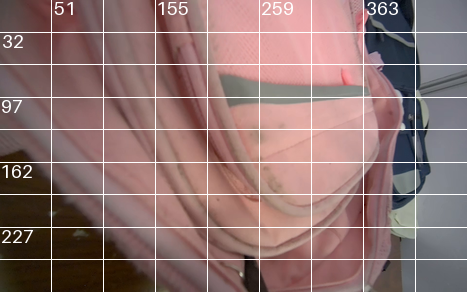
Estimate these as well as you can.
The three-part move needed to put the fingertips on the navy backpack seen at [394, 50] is 0.30 m right, 0.10 m up and 0.29 m forward.
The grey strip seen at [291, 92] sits 0.08 m from the gripper's fingertips.
